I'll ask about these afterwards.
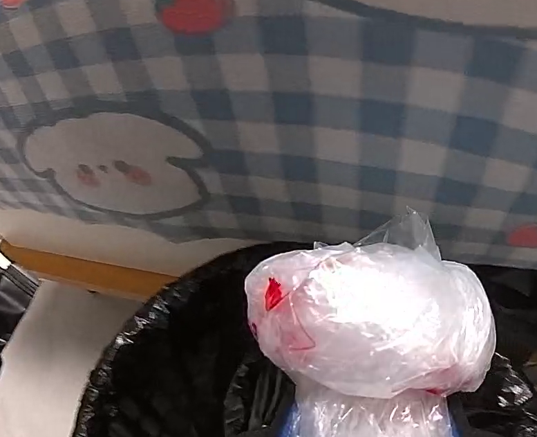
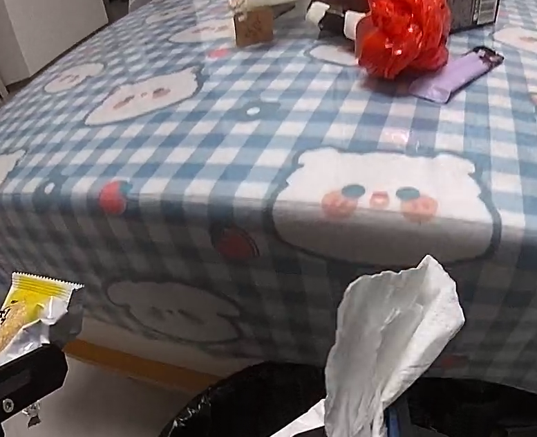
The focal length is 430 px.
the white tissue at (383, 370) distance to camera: 9.8 cm
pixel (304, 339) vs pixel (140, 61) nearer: pixel (304, 339)
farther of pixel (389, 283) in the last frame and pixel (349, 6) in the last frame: pixel (349, 6) in the last frame
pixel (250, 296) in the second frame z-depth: 25.4 cm
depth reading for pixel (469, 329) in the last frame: 20.8 cm
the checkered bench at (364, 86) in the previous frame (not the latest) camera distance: 12.3 cm
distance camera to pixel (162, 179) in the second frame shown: 23.3 cm
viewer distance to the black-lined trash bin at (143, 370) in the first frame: 26.0 cm
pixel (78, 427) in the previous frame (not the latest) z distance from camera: 22.5 cm
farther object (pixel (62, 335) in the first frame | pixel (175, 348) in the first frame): pixel (62, 335) in the first frame
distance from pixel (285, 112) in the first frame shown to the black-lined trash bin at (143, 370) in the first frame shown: 19.7 cm
